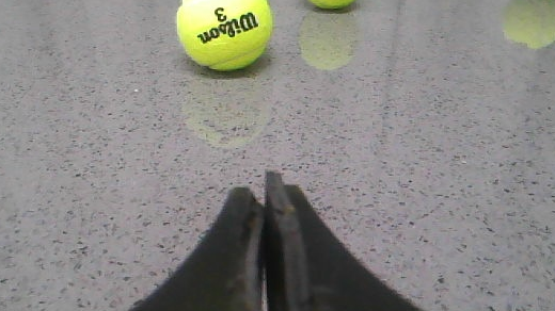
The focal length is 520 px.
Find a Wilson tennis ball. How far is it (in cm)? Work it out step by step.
Location: (224, 22)
Endpoints: (176, 22), (272, 22)
Apparent size = 272 - 176 = 96 px
Real size: about 6.9 cm
Depth = focal length * real size / apparent size = 520 * 6.9 / 96 = 37.4 cm
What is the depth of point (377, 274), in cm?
20.9
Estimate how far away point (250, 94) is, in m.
0.36
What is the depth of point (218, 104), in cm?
34.6
